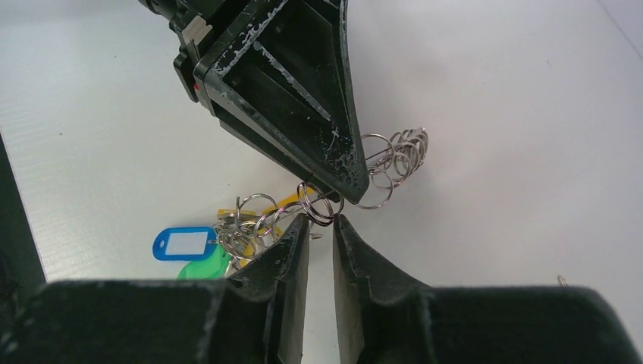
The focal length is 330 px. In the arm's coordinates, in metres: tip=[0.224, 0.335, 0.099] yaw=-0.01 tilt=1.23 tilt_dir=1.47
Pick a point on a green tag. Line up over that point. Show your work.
Green tag: at (206, 269)
Going straight down, the gripper lands at: (289, 247)
Error right in the picture: about -0.056 m
Error up in the picture: about -0.017 m
Picture right, in the arm's axes = (cos(yaw), sin(yaw)) = (cos(-0.01), sin(-0.01)) = (1.000, -0.010)
Picture up, in the arm's axes = (-sin(yaw), cos(yaw)) = (0.010, 1.000)
Move = error right * picture right + error up * picture up = -0.056 * (1.000, -0.010) + (-0.017) * (0.010, 1.000) = (-0.056, -0.016) m
Target = tip + move = (0.224, 0.335) + (-0.056, -0.016) = (0.168, 0.319) m
Length of the move = sqrt((-0.056)^2 + (-0.016)^2) = 0.058 m
Lined up already (within 0.02 m)? 0.058 >= 0.02, so no
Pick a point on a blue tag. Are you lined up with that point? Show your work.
Blue tag: at (181, 243)
Going straight down, the gripper lands at: (289, 247)
Error right in the picture: about -0.074 m
Error up in the picture: about 0.001 m
Picture right, in the arm's axes = (cos(yaw), sin(yaw)) = (cos(-0.01), sin(-0.01)) = (1.000, -0.010)
Picture up, in the arm's axes = (-sin(yaw), cos(yaw)) = (0.010, 1.000)
Move = error right * picture right + error up * picture up = -0.074 * (1.000, -0.010) + 0.001 * (0.010, 1.000) = (-0.074, 0.002) m
Target = tip + move = (0.224, 0.335) + (-0.074, 0.002) = (0.150, 0.337) m
Length of the move = sqrt((-0.074)^2 + 0.002^2) = 0.074 m
Lined up (within 0.02 m)? 0.074 >= 0.02, so no
